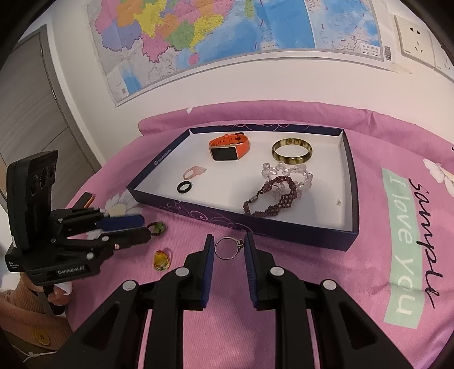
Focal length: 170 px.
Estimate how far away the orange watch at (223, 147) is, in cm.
27.0
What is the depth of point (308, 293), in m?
0.067
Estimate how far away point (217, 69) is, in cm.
32.2
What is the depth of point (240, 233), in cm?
17.1
